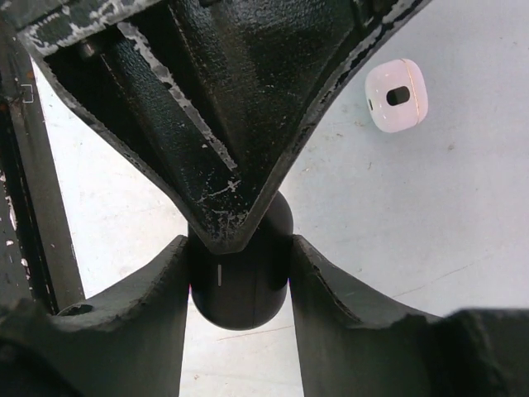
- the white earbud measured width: 2in
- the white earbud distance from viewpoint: 10in
